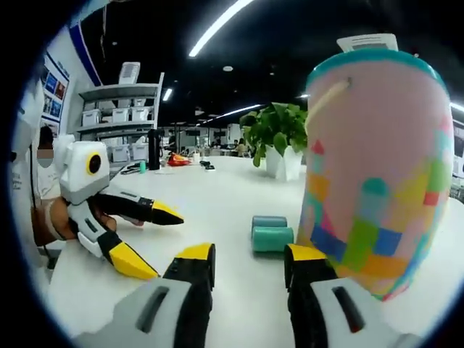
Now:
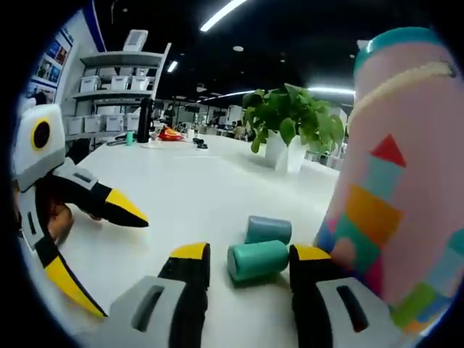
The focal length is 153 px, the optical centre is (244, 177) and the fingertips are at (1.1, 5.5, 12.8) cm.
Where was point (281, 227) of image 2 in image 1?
[278, 221]
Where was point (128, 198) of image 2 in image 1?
[166, 206]
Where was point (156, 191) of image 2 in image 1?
[180, 204]
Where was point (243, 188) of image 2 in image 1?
[249, 196]
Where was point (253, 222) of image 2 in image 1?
[256, 220]
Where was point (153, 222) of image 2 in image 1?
[185, 221]
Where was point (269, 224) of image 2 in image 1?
[268, 220]
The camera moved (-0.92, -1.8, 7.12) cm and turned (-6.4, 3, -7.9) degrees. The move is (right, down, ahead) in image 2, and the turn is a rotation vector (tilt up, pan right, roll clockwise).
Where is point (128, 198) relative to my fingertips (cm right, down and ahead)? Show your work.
In image 1: (166, 206)
Lens distortion: too large to triangulate
Estimated depth ≈ 17.7 cm
Right of the camera ≈ -17.2 cm
Down from the camera ≈ 3.2 cm
From the fingertips = (right, down, depth) − fingertips = (-17.2, 3.2, 17.7) − (1.1, 5.5, 12.8) = (-18.3, -2.3, 4.9) cm
Between the fingers? no
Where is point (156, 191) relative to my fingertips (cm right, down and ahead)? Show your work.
In image 1: (180, 204)
Lens distortion: too large to triangulate
Estimated depth ≈ 21.7 cm
Right of the camera ≈ -14.1 cm
Down from the camera ≈ 2.4 cm
From the fingertips = (right, down, depth) − fingertips = (-14.1, 2.4, 21.7) − (1.1, 5.5, 12.8) = (-15.2, -3.1, 8.9) cm
Between the fingers? no
